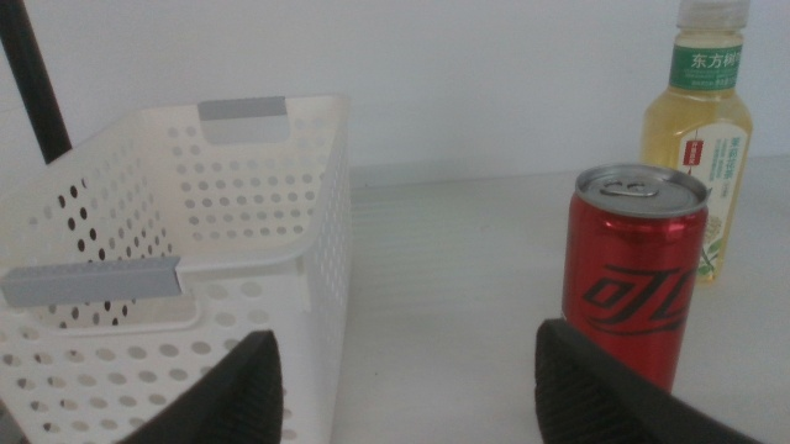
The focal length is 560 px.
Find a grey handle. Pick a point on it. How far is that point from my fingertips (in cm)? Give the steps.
Where the fingertips would meet: at (412, 367), depth ≈ 11.9 cm
Grey handle: at (242, 110), depth ≈ 44.7 cm
Forward = object depth - fingertip depth = 44.7 - 11.9 = 32.8 cm
Right of the fingertips ≈ -12.4 cm
Down from the fingertips ≈ -12.0 cm
Total distance = √(forward² + right² + down²) = √(32.8² + (-12.4)² + (-12.0)²) = 37.1 cm
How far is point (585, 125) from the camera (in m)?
0.608
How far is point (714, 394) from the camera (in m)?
0.329
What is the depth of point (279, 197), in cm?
48.2
